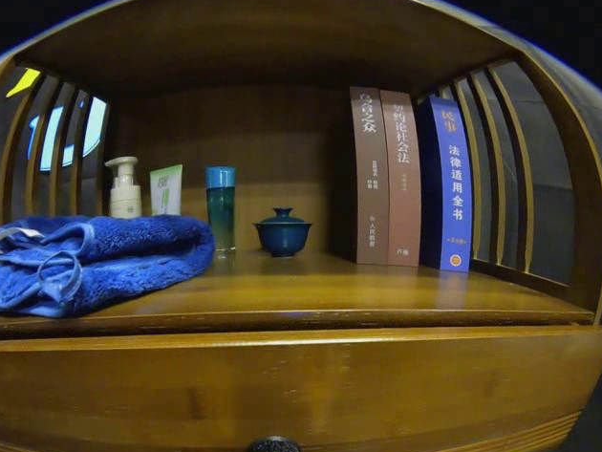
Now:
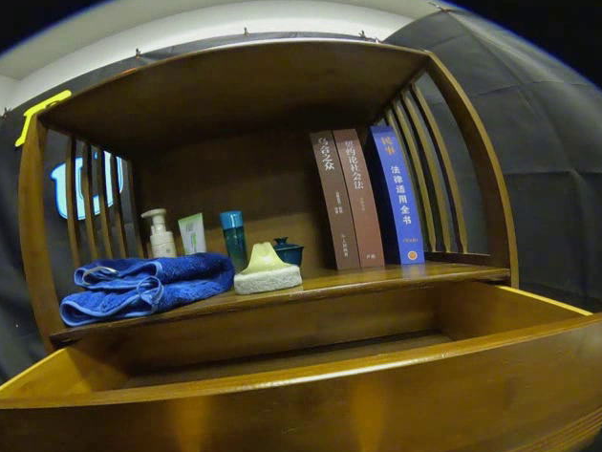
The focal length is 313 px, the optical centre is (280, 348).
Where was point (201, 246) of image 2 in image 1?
[174, 206]
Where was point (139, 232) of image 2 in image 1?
[101, 188]
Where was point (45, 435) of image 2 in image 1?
moved
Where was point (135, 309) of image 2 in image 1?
[43, 302]
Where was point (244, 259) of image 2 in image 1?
[228, 231]
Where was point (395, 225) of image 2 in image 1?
[442, 217]
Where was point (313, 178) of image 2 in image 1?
[342, 141]
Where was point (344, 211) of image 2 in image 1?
[379, 187]
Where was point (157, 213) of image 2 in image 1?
[124, 161]
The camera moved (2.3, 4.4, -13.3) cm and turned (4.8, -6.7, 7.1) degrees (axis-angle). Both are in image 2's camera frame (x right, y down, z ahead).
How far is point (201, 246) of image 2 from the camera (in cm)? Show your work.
Match in image 1: (174, 206)
Lens distortion: too large to triangulate
Depth ≈ 50.6 cm
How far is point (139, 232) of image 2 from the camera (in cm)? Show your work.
Match in image 1: (101, 188)
Lens distortion: too large to triangulate
Depth ≈ 56.0 cm
